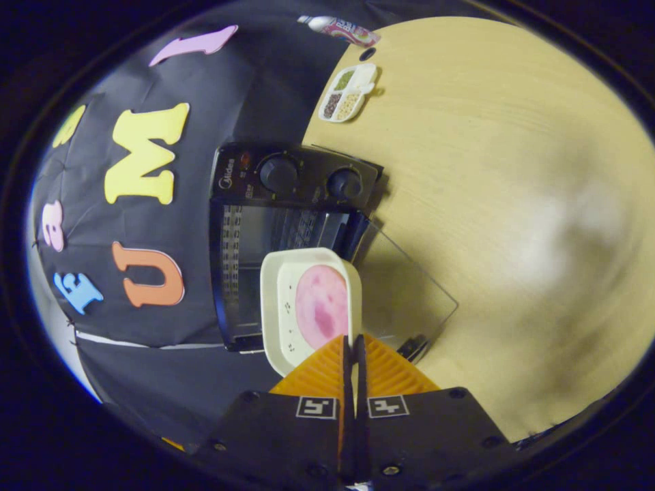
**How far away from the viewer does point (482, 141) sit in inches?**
5.6 inches

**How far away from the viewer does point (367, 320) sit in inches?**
11.8 inches

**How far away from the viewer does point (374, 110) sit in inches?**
10.7 inches

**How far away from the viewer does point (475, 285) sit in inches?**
6.3 inches

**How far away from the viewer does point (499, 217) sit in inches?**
5.5 inches

